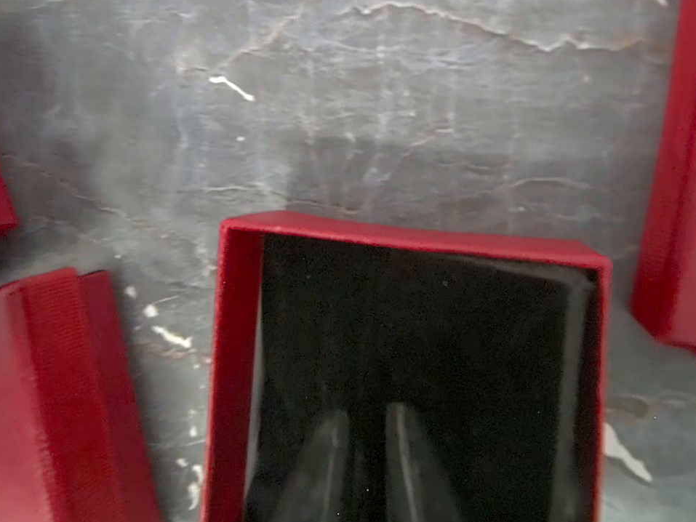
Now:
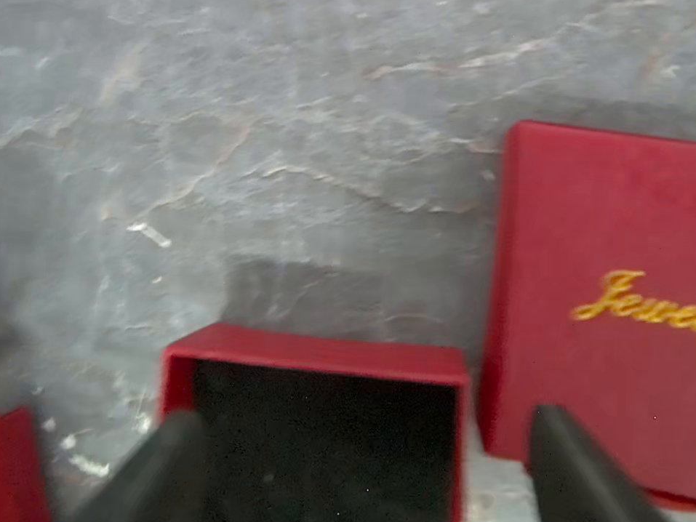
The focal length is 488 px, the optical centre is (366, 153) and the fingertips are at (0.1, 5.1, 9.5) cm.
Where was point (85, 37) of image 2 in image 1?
out of view
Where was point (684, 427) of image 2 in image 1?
out of view
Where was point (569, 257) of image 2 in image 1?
out of view
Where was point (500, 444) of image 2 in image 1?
[681, 332]
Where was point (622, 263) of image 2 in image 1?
out of view
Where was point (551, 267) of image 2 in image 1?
out of view
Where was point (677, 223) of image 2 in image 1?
out of view
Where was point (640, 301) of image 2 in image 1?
out of view
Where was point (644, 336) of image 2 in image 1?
out of view
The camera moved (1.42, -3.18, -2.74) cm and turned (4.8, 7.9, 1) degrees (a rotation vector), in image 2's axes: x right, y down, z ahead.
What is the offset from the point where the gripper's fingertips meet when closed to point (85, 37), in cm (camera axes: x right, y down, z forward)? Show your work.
Match in image 1: out of view, so can't triangulate
Depth ≈ 17.9 cm
Right of the camera ≈ -10.3 cm
Down from the camera ≈ -4.0 cm
Offset = (right, down, depth) − fingertips = (-10.3, -4.0, 17.9) − (0.1, 5.1, 9.5) = (-10.4, -9.1, 8.4) cm
Between the fingers? no
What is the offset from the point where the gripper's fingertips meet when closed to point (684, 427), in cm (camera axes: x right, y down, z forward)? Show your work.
Match in image 1: out of view, so can't triangulate
Depth ≈ 12.2 cm
Right of the camera ≈ 8.0 cm
Down from the camera ≈ 6.4 cm
Offset = (right, down, depth) − fingertips = (8.0, 6.4, 12.2) − (0.1, 5.1, 9.5) = (7.9, 1.3, 2.7) cm
Between the fingers? no
